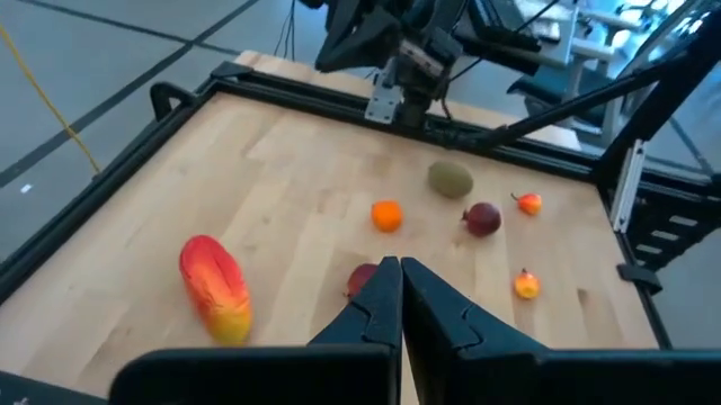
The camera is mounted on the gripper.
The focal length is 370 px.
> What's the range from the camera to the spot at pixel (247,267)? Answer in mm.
435 millimetres
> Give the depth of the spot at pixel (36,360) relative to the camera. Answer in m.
0.331 metres
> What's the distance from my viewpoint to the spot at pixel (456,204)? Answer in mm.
570 millimetres
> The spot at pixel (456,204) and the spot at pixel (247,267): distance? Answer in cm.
32.4 centimetres
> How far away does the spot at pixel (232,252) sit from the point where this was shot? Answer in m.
0.445 metres
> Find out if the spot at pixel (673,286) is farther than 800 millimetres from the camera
yes
